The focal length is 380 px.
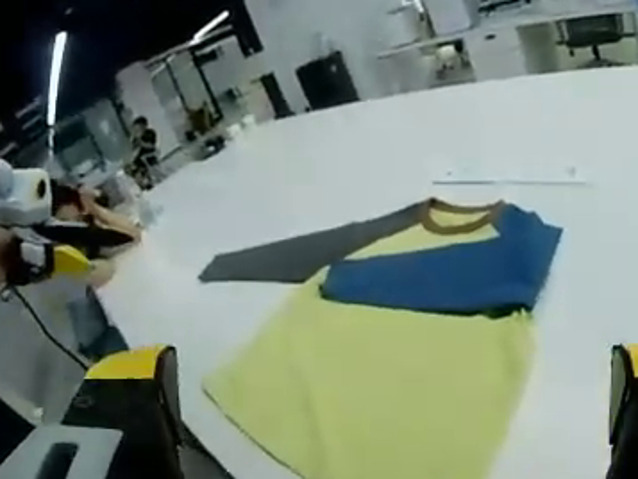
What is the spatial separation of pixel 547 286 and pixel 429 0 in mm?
2525

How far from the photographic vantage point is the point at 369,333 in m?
0.44

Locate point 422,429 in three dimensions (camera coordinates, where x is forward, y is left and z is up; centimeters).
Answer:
(30.7, -8.5, -17.8)

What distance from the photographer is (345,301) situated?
1.659ft

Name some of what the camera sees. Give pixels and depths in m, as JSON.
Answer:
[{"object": "grey sleeve", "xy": [285, 254], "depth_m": 0.690}, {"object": "thin pale strip", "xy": [506, 177], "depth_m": 0.569}]

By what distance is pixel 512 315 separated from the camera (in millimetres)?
353

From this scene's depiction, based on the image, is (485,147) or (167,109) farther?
(167,109)

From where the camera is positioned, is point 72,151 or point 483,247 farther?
point 72,151

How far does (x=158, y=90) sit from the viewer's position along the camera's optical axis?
17.730ft

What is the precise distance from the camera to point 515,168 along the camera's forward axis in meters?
0.58

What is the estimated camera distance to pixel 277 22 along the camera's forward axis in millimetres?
3118

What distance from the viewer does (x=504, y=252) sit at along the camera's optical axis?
16.97 inches

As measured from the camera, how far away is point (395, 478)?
0.920 ft

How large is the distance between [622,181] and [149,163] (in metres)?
5.80

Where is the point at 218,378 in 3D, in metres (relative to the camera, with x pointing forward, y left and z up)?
(0.491, 0.144, -0.193)

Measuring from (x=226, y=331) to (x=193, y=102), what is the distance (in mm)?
5708

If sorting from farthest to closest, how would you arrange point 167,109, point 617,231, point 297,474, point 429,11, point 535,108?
point 167,109 → point 429,11 → point 535,108 → point 617,231 → point 297,474

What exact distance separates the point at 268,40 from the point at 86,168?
362.2 cm
